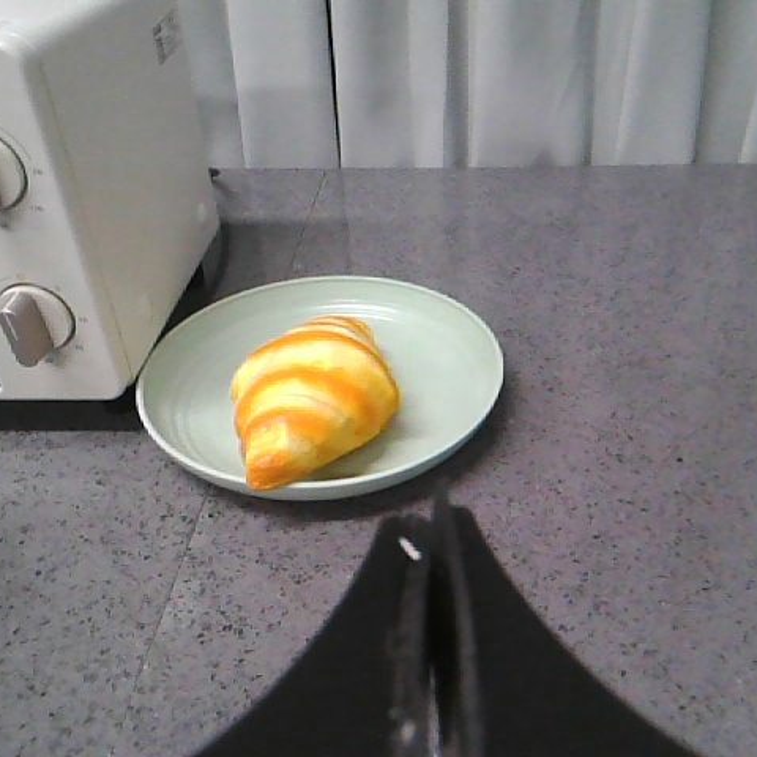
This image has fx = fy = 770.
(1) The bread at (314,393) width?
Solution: 7.8 cm.
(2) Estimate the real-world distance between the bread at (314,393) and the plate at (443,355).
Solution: 12.0 cm.
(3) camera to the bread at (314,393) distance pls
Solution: 35.6 cm.
